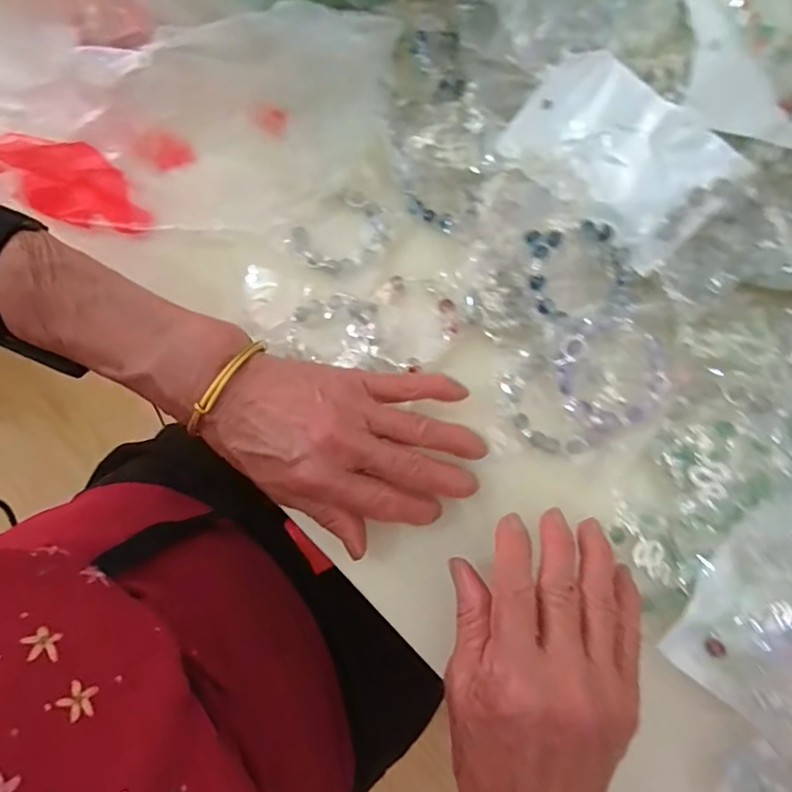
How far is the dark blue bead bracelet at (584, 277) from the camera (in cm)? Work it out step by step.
Edge pixels: (527, 273), (630, 273)
Physical size ≈ 6.0 cm
Size in pixels = 630 - 527 = 103 px
Focal length ≈ 510 px
Depth = focal length * physical size / size in pixels = 510 * 6.0 / 103 = 29.7 cm
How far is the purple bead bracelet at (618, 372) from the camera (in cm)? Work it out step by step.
Edge pixels: (601, 321), (601, 437)
Physical size ≈ 6.5 cm
Size in pixels = 437 - 321 = 116 px
Depth = focal length * physical size / size in pixels = 510 * 6.5 / 116 = 28.6 cm
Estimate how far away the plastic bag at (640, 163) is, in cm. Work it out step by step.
Edge pixels: (522, 106), (680, 241)
Physical size ≈ 12.0 cm
Size in pixels = sqrt((680 - 522)^2 + (241 - 106)^2) = 208 px
Depth = focal length * physical size / size in pixels = 510 * 12.0 / 208 = 29.4 cm
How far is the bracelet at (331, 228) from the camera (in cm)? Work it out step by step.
Edge pixels: (308, 266), (379, 204)
Physical size ≈ 6.2 cm
Size in pixels = sqrt((379 - 308)^2 + (266 - 204)^2) = 94 px
Depth = focal length * physical size / size in pixels = 510 * 6.2 / 94 = 33.6 cm
